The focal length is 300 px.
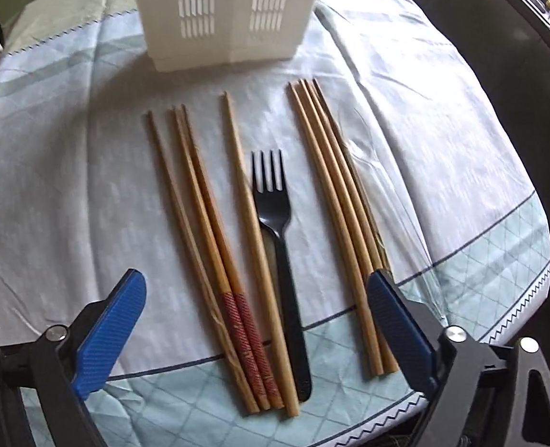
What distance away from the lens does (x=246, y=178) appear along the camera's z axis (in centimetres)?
20.2

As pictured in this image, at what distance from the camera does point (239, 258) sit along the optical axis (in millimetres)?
189

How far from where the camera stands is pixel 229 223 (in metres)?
0.19

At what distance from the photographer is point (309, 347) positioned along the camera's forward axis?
0.593 ft

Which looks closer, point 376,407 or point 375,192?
point 376,407

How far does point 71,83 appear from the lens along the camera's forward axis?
203 mm

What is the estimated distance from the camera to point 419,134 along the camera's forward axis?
9.54 inches

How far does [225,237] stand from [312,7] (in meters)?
0.19

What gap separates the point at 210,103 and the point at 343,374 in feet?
0.74

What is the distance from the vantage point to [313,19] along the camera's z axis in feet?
0.88

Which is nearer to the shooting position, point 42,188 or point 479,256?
point 42,188

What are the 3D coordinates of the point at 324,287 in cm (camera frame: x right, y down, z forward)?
(3.3, 4.3, 19.3)

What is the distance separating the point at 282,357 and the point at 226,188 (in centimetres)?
11.9

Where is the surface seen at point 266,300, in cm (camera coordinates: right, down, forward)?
(-0.5, 4.9, 18.2)

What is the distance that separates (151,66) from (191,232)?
0.522 feet

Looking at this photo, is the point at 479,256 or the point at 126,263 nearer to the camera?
the point at 126,263

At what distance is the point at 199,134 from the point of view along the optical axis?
0.21 meters

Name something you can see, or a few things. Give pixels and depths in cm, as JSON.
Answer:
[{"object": "fork", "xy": [277, 245], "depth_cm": 19.4}]
